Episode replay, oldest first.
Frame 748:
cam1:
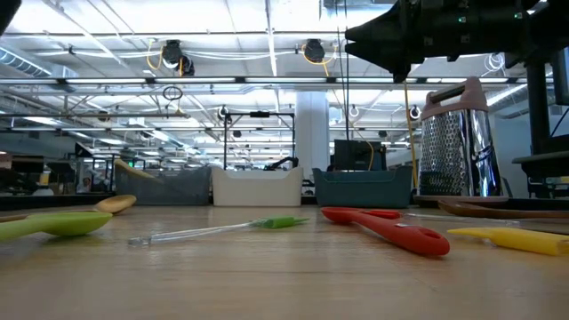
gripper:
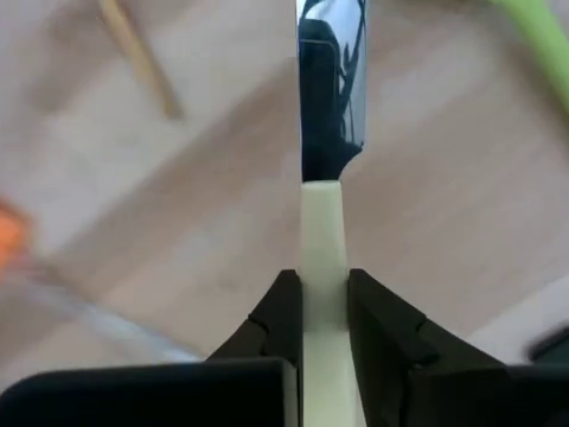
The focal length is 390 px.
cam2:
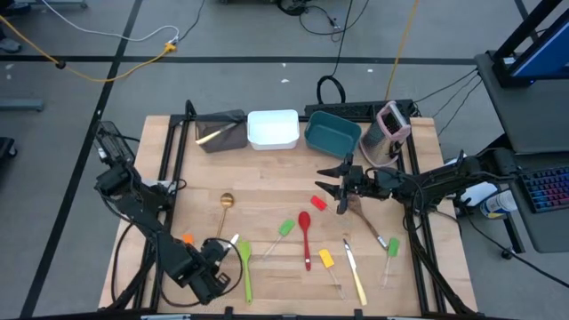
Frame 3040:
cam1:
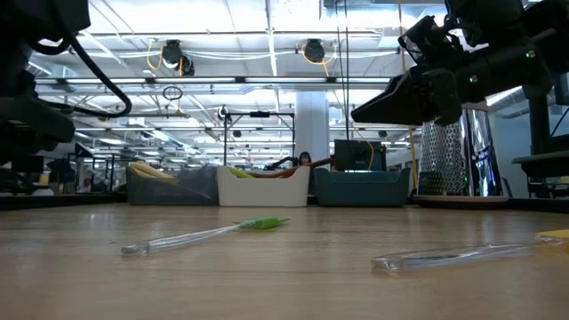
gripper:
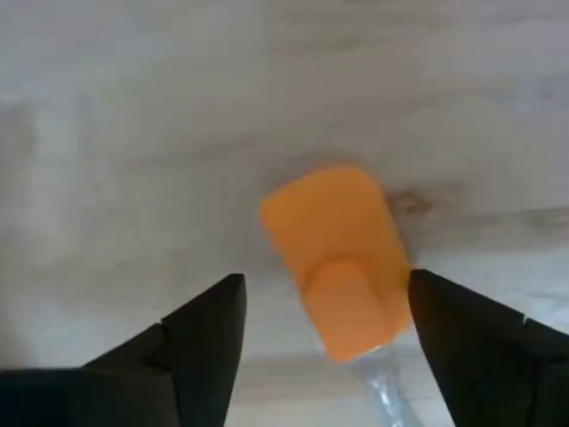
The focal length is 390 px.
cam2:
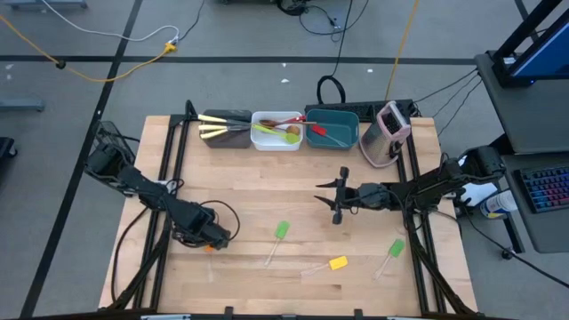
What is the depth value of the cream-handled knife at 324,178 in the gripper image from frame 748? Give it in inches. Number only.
3.7
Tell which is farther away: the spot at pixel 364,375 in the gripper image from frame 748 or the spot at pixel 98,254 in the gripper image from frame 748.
spot at pixel 98,254 in the gripper image from frame 748
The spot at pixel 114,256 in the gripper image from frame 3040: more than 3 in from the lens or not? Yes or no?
Yes.
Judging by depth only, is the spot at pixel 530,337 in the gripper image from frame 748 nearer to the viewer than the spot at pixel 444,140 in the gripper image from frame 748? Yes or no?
No.
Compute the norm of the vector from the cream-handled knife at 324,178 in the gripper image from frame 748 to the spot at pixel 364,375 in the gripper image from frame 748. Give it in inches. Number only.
1.8
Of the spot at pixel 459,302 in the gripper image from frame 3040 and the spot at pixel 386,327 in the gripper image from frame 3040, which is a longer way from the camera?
spot at pixel 386,327 in the gripper image from frame 3040
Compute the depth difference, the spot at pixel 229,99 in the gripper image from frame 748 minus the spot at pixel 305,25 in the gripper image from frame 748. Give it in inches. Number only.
2.1
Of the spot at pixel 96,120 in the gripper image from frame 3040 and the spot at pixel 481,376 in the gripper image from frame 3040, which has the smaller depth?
spot at pixel 481,376 in the gripper image from frame 3040
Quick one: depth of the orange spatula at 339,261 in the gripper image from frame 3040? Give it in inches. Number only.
4.1
